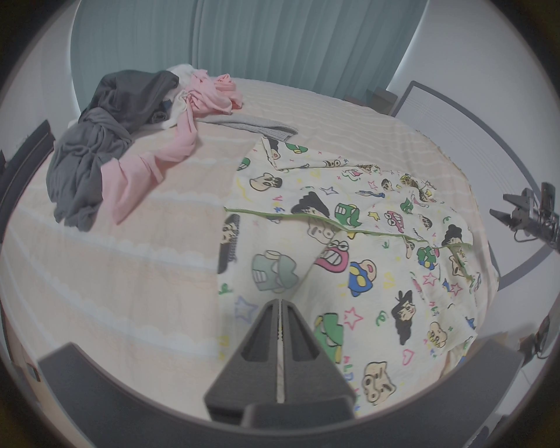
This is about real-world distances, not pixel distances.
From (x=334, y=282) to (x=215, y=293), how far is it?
0.370 ft

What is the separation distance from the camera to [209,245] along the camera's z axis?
0.144m

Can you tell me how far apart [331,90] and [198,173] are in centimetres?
154.1

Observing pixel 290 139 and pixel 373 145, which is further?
pixel 373 145

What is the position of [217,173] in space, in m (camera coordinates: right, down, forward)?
(-0.087, -0.071, 0.199)

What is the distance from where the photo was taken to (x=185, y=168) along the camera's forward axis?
0.196 meters

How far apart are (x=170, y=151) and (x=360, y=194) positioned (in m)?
0.303

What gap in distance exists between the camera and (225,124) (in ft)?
0.945

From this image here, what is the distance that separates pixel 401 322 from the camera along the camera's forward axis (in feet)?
0.420

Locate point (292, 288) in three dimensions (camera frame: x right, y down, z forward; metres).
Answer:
(0.013, 0.062, 0.137)

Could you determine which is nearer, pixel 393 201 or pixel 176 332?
pixel 176 332

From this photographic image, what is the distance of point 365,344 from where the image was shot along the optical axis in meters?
0.111

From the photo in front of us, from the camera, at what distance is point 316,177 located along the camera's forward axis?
0.224 meters

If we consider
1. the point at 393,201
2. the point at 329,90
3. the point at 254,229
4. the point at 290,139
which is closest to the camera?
the point at 254,229

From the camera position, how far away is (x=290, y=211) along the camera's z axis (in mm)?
167

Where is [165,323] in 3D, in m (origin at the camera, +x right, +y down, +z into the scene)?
(-0.097, 0.086, 0.095)

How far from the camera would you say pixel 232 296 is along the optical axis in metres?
0.120

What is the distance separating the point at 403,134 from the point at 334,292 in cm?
84.5

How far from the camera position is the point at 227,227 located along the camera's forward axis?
0.510 feet

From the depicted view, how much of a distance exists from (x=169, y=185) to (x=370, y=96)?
181.8cm

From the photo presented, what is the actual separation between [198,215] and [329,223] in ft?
0.516

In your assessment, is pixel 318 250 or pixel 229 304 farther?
pixel 318 250

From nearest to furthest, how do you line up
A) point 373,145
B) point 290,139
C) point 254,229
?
1. point 254,229
2. point 290,139
3. point 373,145
